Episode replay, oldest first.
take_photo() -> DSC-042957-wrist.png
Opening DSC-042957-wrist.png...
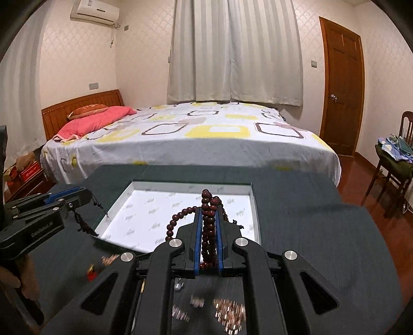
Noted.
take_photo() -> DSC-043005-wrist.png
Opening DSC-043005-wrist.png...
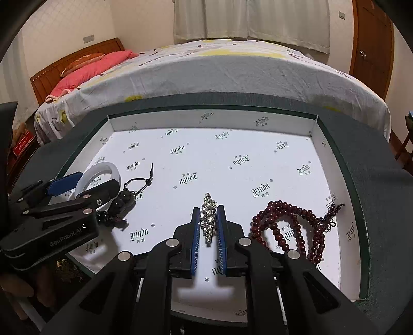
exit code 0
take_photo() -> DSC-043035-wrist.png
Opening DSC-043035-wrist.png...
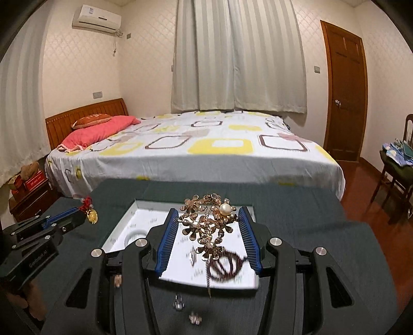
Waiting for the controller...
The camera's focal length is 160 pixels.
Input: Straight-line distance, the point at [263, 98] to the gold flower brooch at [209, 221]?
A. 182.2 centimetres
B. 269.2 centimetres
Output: A.
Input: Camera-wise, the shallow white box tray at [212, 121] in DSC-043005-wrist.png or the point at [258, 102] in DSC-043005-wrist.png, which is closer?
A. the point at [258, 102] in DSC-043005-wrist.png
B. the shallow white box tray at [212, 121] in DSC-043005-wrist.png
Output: B.
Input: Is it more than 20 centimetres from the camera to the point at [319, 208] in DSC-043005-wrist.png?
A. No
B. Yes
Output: A.
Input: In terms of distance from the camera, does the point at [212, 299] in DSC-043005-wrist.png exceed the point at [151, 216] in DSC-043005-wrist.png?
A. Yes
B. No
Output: B.
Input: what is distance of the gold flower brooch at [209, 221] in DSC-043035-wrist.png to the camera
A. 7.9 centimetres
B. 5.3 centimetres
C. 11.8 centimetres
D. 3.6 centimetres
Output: C.
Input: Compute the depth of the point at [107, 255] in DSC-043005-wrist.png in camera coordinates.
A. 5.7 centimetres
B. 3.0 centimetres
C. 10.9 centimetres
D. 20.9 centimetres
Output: C.
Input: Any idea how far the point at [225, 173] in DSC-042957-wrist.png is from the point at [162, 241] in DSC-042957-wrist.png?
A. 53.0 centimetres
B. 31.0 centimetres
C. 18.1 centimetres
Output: B.
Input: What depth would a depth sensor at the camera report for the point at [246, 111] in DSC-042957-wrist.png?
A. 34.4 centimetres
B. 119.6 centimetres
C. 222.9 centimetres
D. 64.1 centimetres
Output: B.
